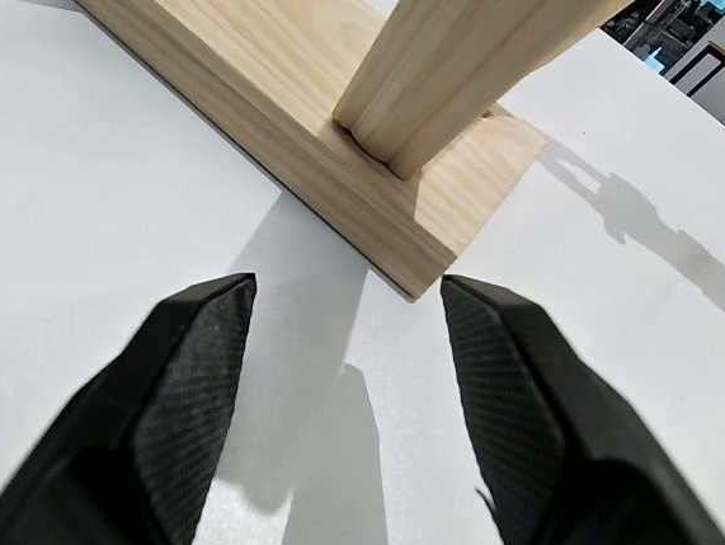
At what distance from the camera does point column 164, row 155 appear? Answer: 13.4 centimeters.
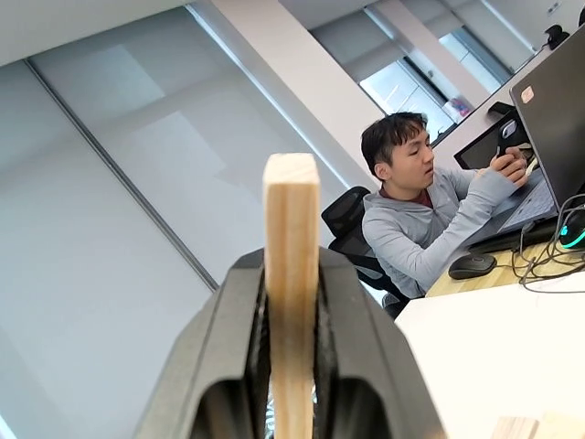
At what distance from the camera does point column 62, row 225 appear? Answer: 137.3 centimeters.
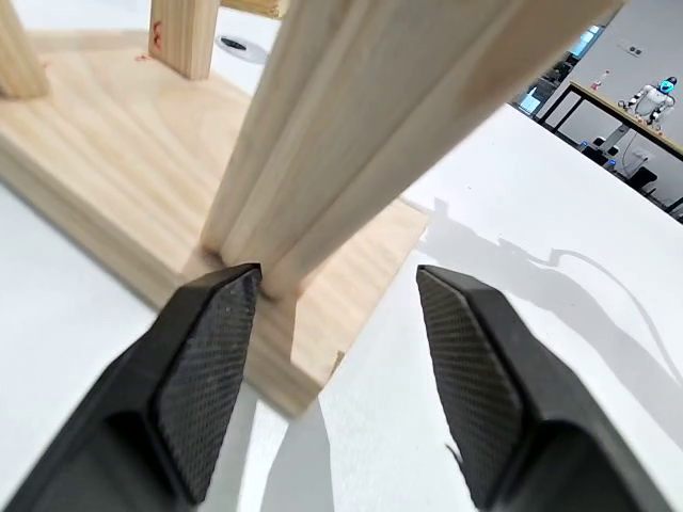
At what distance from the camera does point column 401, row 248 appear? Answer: 17.7 centimeters.
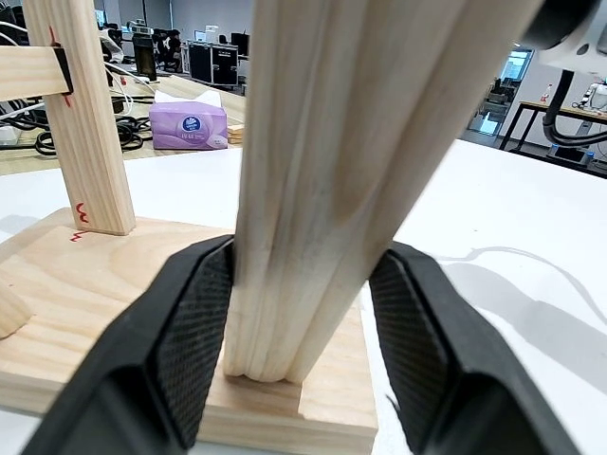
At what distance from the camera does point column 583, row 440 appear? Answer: 14.3 centimeters.
